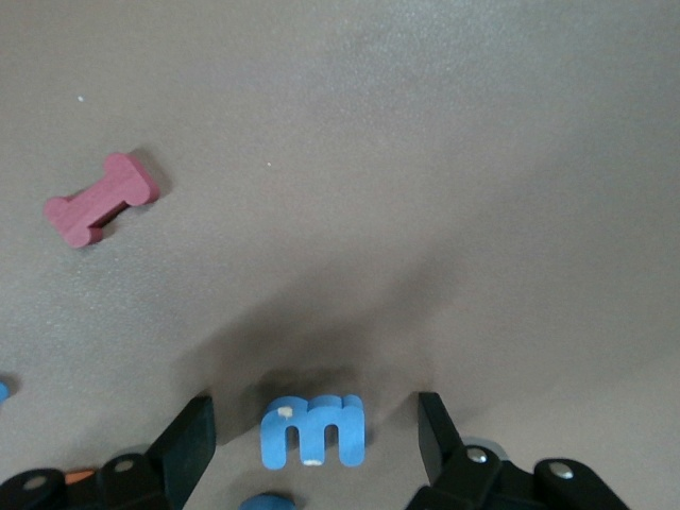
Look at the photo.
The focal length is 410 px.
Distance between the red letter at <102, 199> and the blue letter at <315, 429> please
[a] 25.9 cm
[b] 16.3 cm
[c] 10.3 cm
[c]

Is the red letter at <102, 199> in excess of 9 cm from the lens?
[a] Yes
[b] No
[a]

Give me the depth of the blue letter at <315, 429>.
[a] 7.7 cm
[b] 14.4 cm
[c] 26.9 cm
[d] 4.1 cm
[b]

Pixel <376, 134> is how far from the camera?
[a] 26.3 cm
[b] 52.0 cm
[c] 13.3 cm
[c]

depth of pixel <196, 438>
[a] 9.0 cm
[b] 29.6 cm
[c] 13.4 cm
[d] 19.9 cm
[c]

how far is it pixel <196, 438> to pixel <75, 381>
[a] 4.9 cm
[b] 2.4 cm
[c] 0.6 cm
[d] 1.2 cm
[a]

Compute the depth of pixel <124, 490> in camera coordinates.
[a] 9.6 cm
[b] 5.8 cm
[a]

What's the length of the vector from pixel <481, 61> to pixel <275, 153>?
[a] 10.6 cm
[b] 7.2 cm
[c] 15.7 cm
[b]

